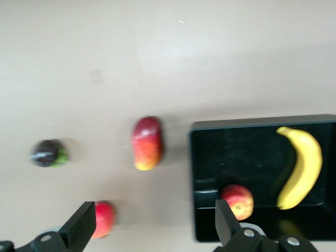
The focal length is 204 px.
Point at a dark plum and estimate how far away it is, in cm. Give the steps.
Pixel: (49, 153)
Edge pixels: (48, 139), (50, 167)
Size in pixels = √((50 − 48)² + (167 − 139)²) = 28 px
Actual size ≈ 6.2 cm
Depth = focal length × actual size ÷ size in pixels = 204 × 6.2 ÷ 28 = 45.2 cm
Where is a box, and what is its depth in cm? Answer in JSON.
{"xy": [247, 125], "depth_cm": 38.5}
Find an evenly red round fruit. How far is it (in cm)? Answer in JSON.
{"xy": [104, 217], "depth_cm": 47.0}
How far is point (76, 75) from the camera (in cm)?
44.8
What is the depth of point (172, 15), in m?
0.407
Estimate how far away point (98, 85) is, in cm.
45.0
